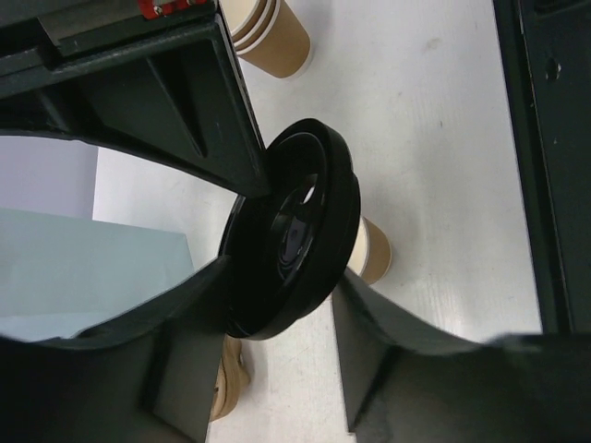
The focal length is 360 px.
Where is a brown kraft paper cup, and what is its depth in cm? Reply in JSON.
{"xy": [280, 53], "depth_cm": 40.6}
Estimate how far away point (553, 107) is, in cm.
29.7
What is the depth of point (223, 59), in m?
0.119
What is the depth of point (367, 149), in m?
0.386
